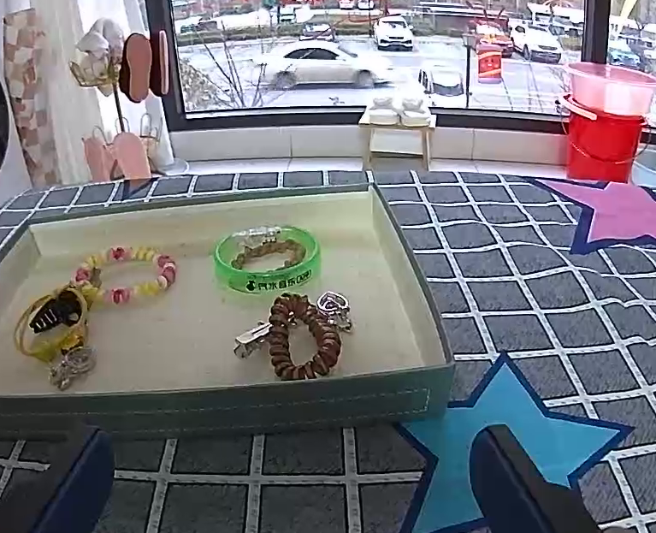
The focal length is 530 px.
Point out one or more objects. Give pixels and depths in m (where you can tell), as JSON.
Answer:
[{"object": "brown coil hair tie", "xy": [298, 340]}, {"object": "green bangle", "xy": [268, 264]}, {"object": "green tray", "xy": [176, 407], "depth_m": 0.226}, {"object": "black clip", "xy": [52, 321], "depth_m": 0.304}, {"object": "pink-and-yellow bead bracelet", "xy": [125, 271]}]

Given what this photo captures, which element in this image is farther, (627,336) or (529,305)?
(529,305)

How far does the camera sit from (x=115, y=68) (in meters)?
1.67

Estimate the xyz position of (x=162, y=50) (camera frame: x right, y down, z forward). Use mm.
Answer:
(-580, -784, 1708)

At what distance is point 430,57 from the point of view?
1.97 metres

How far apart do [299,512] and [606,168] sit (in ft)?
6.23

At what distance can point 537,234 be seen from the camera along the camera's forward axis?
0.41m

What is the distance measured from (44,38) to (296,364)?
191.9 centimetres

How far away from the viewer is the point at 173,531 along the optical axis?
19.5 cm

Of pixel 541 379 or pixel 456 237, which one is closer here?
pixel 541 379

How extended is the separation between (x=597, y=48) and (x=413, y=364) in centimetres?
205.7

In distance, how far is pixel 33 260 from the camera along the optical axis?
1.265 feet

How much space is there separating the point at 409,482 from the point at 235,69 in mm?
2076

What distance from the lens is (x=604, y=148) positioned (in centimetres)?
168.8

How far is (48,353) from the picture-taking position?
0.926ft

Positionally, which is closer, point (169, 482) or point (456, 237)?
point (169, 482)

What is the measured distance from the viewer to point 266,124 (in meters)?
2.07

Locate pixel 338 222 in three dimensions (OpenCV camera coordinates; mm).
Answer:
(8, -34, 406)
